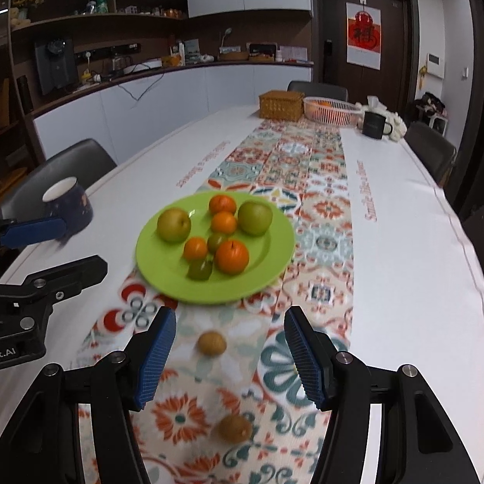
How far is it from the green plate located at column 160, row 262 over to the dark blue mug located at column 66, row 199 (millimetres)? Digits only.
220
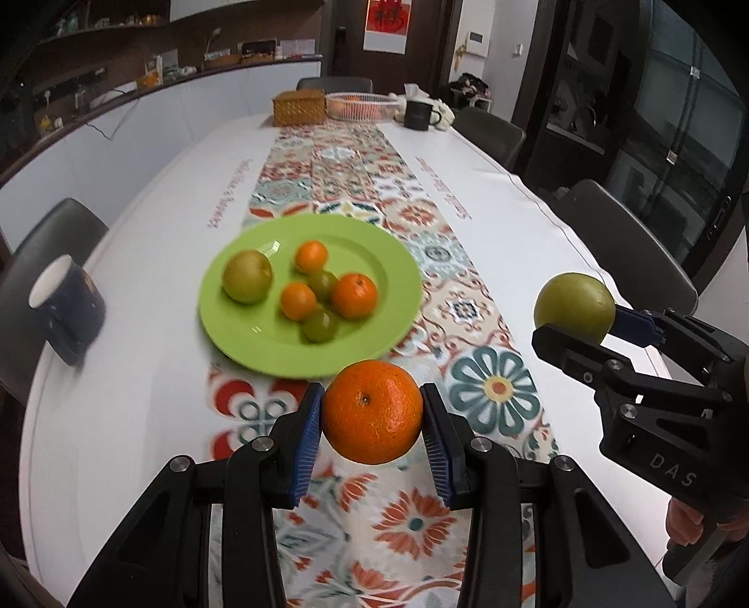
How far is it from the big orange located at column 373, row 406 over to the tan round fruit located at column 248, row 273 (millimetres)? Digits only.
187
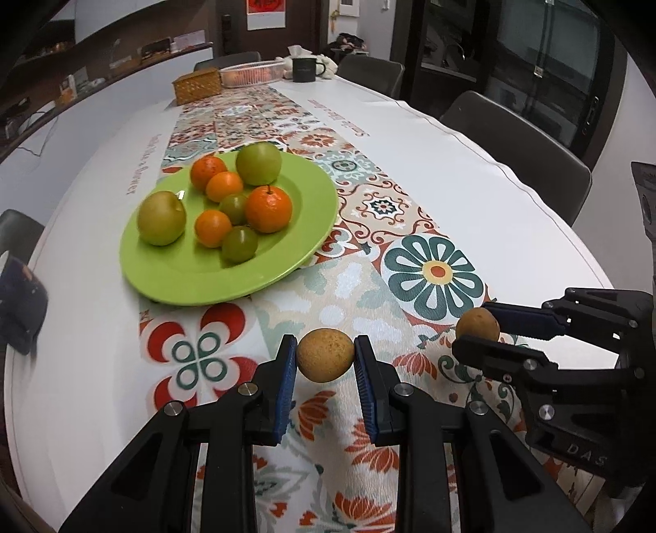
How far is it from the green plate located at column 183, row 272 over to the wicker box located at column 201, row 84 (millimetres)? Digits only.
784
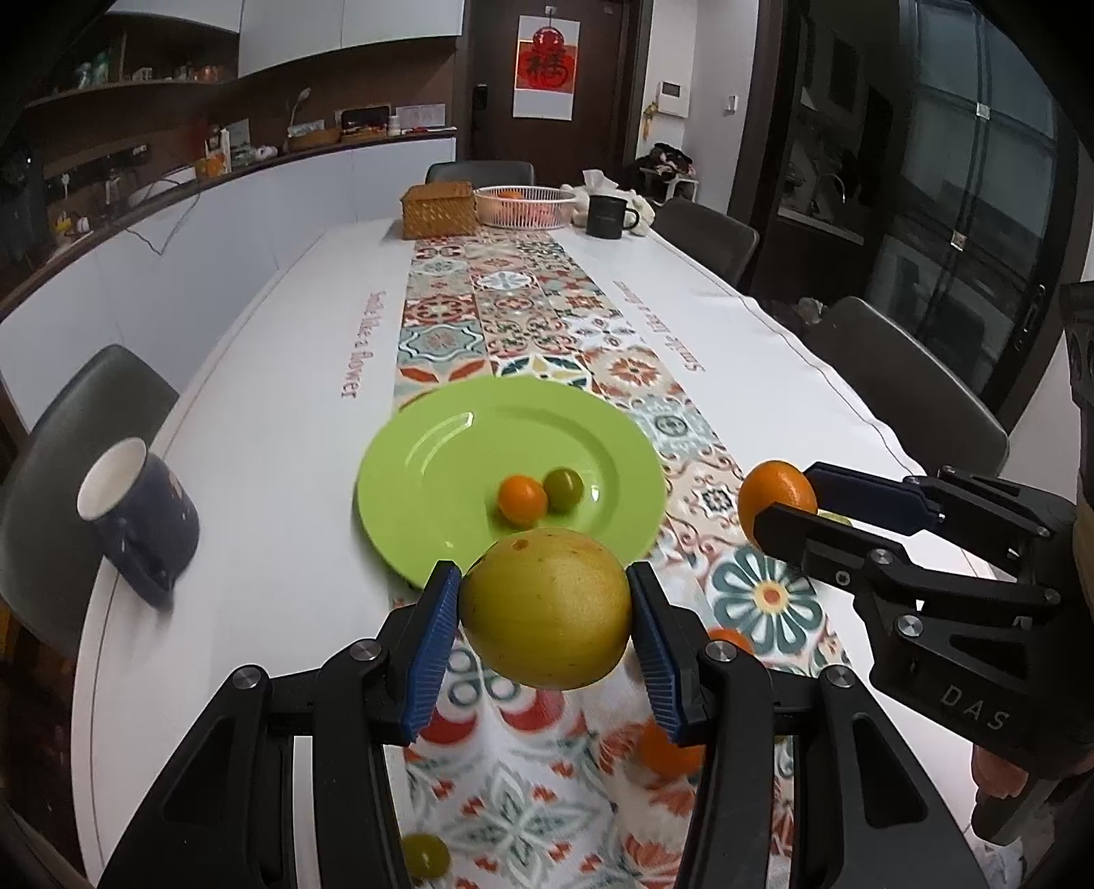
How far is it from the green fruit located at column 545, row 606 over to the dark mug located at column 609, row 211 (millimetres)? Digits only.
931
